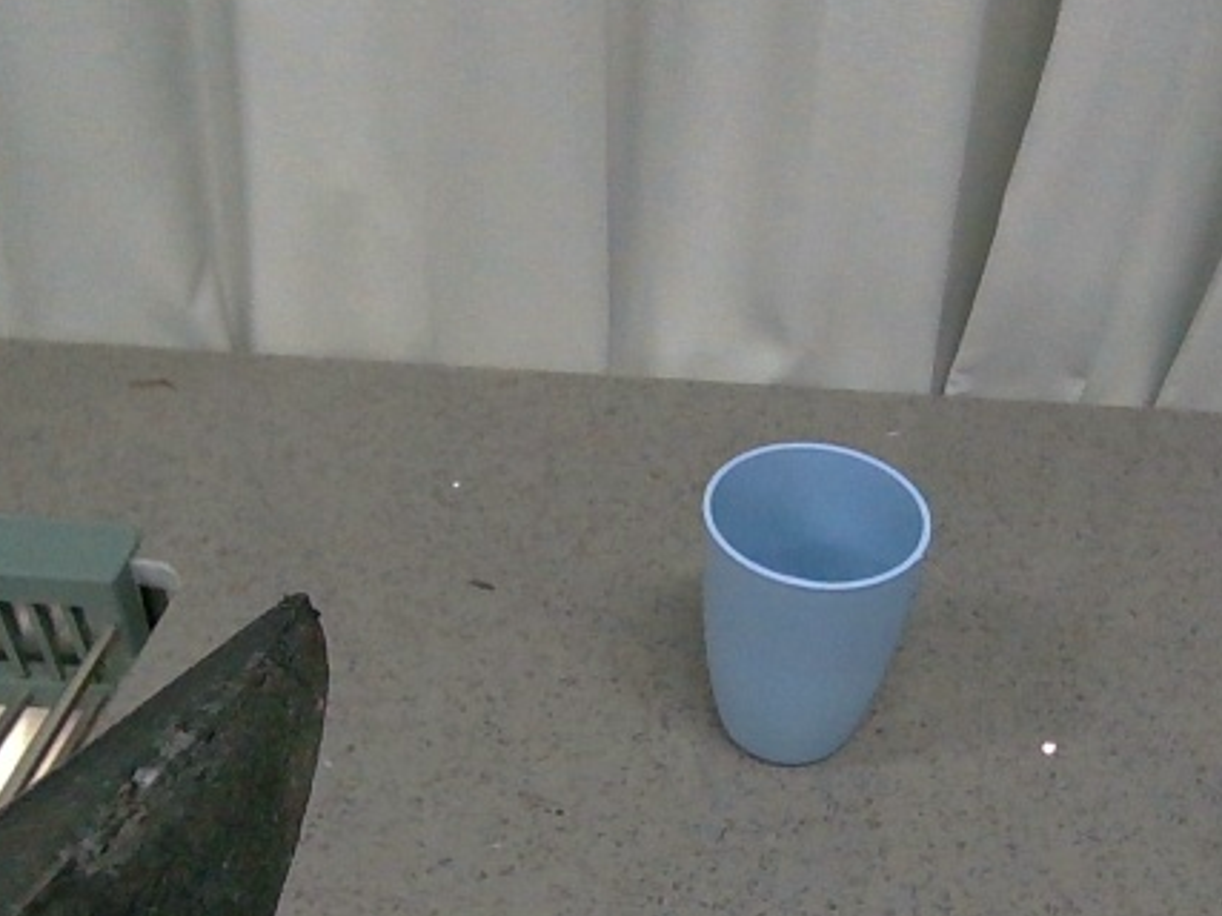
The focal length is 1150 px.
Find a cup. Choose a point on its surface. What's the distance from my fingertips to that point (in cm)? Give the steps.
Where the fingertips would meet: at (804, 638), depth: about 10.2 cm
Cup: at (819, 528), depth: about 43.9 cm
Ahead = object depth - fingertip depth = 43.9 - 10.2 = 33.7 cm
Right of the fingertips: about 4.0 cm
Down from the fingertips: about 1.9 cm
Straight-line distance = sqrt(ahead^2 + right^2 + down^2) = sqrt(33.7^2 + 4.0^2 + 1.9^2) = 34.0 cm
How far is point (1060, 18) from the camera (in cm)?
52.3
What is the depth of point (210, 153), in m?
0.60
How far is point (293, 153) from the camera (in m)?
0.59
